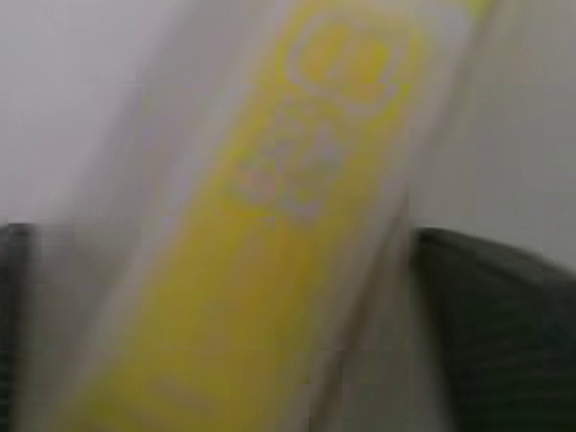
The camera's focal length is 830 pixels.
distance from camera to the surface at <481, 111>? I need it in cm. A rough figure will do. 11
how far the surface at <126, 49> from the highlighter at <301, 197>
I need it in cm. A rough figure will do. 4
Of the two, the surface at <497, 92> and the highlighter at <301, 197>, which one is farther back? surface at <497, 92>
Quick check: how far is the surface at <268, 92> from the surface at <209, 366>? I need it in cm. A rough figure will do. 3
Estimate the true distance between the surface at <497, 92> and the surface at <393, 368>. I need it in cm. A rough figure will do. 4
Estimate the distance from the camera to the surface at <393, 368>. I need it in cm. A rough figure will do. 10
